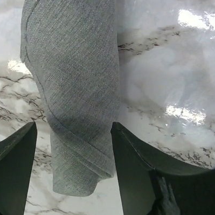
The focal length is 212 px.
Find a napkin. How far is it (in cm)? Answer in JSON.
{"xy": [76, 66], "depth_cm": 14.1}
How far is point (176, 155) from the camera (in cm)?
18.0
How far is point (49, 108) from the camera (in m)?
0.16
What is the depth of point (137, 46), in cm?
15.8
